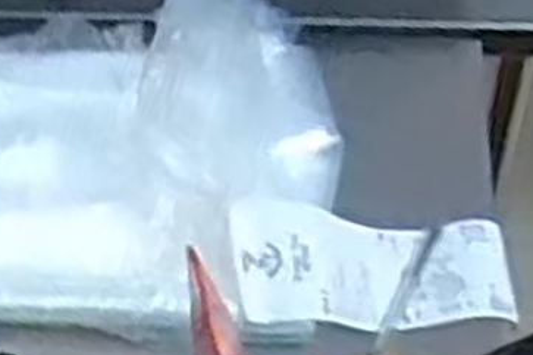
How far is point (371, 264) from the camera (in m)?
0.714
